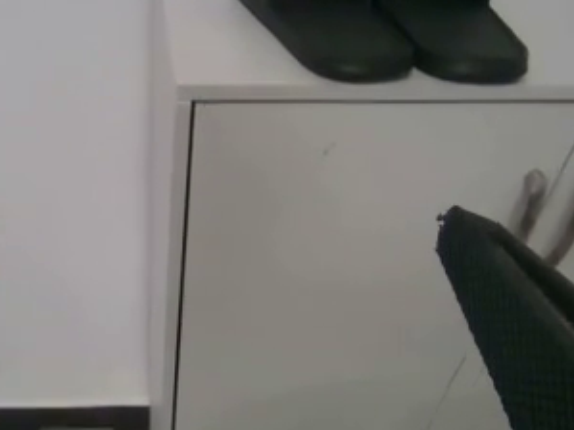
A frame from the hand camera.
Tell me the distance from the camera to the spot at x=358, y=260.
Answer: approximately 37.0 centimeters
How far away from the viewer does the spot at x=430, y=116 sit?
Answer: approximately 32.2 centimeters
Is distance camera to the spot at x=379, y=43 smaller than 80 centimeters? (Y/N)
Answer: Y
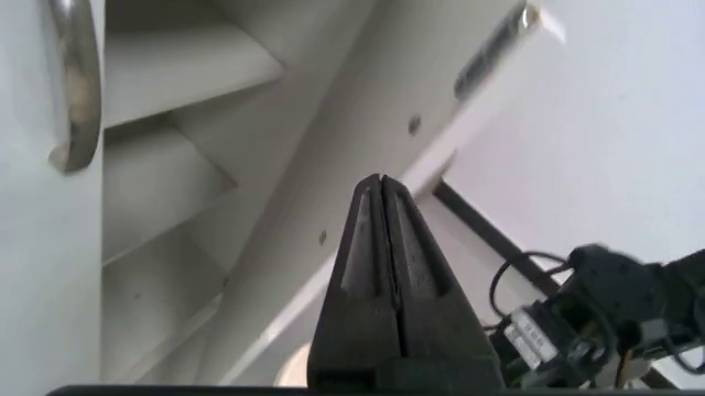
Tell me the distance from the camera to the spot at x=616, y=110.
Answer: approximately 85.3 centimeters
How far away from the viewer does the spot at x=611, y=88 sit?
Answer: approximately 82.7 centimeters
Is distance camera to the spot at x=607, y=158 smaller than 40 centimeters? (Y/N)
Answer: N
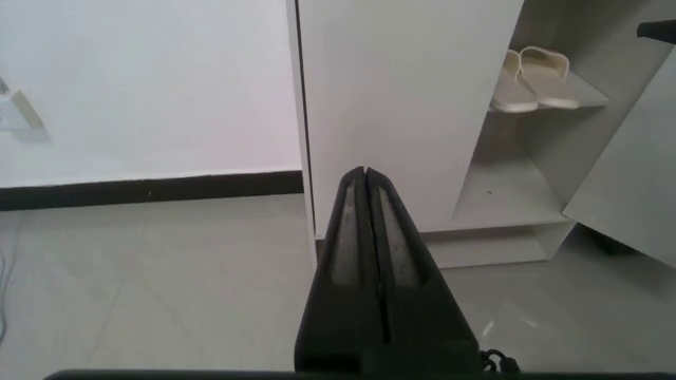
Tell me the distance from the camera to the spot at x=298, y=57.
Answer: approximately 30.4 centimeters
How far away from the viewer does the spot at x=517, y=279 sit?
Answer: approximately 57.1 centimeters
Is distance camera to the spot at x=288, y=135 smaller than 30 centimeters? (Y/N)
Answer: N
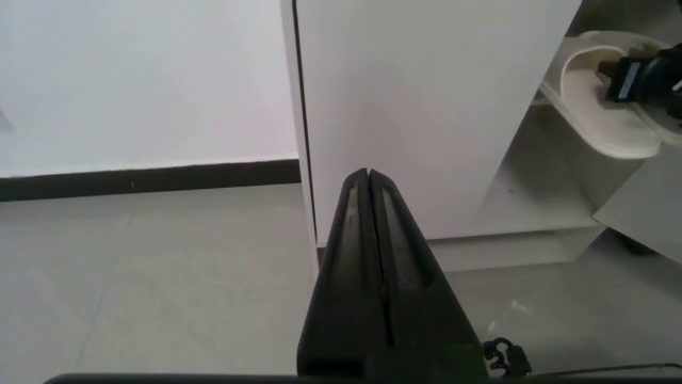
Tell me the distance from the camera to the spot at x=578, y=116.
Answer: approximately 28.8 centimeters
How far away from the viewer does the spot at x=261, y=139 sit?
Answer: approximately 54.7 centimeters
Is distance camera to the spot at x=111, y=133 smaller than 40 centimeters? (Y/N)
Answer: N
